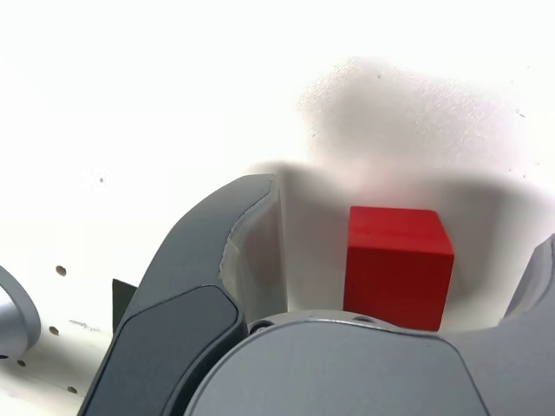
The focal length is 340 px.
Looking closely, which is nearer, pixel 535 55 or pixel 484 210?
pixel 535 55

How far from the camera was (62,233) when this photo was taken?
0.730 feet

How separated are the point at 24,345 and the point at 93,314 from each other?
76 millimetres

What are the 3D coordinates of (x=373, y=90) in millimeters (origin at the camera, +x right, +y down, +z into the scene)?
(42, -51, 145)

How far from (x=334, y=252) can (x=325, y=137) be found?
0.062m

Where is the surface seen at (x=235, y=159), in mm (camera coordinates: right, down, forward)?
(-20, -25, 173)

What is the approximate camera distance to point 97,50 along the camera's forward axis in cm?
16.5

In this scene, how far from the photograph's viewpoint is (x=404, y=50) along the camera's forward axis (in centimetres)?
13.6

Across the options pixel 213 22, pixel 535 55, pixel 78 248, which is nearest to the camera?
pixel 535 55

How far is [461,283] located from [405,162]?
72mm

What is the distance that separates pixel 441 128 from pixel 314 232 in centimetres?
7.8

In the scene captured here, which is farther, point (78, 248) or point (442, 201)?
point (78, 248)

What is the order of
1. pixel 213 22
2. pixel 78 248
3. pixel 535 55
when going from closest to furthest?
pixel 535 55, pixel 213 22, pixel 78 248

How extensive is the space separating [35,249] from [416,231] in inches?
9.69

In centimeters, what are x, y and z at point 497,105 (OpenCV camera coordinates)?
(9.1, -4.2, 13.7)

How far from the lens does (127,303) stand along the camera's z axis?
23.5 cm

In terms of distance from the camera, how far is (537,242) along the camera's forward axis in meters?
0.155

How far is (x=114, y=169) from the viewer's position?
0.192 metres

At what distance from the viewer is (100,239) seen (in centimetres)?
21.7

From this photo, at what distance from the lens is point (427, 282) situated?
126 mm

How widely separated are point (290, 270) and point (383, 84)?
108mm

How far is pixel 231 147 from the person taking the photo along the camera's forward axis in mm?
171
